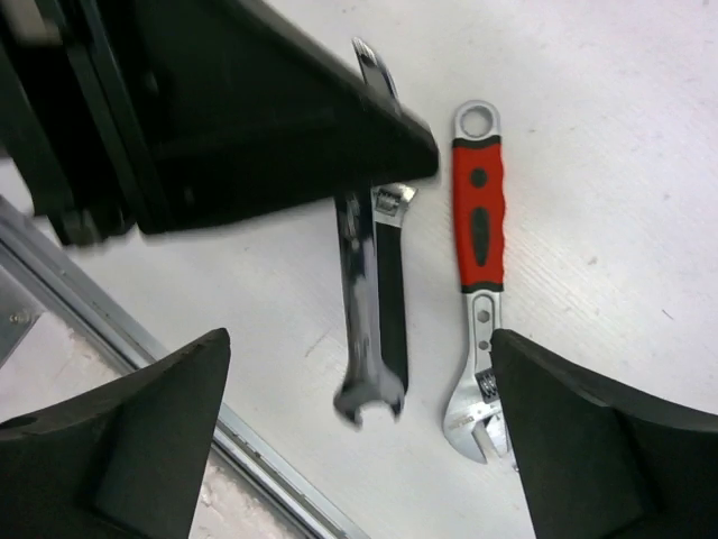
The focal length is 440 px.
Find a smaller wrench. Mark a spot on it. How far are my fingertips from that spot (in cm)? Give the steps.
Where the fingertips would meet: at (358, 342), depth ≈ 14.9 cm
Smaller wrench: at (475, 426), depth ≈ 31.1 cm
Forward = object depth − fingertip depth = 31.1 − 14.9 = 16.2 cm
Right of the fingertips ≈ 8.0 cm
Down from the fingertips ≈ 8.5 cm
Total distance = √(forward² + right² + down²) = √(16.2² + 8.0² + 8.5²) = 20.0 cm
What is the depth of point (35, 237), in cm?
35.9
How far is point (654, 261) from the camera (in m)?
0.301
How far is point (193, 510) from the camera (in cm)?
11.8
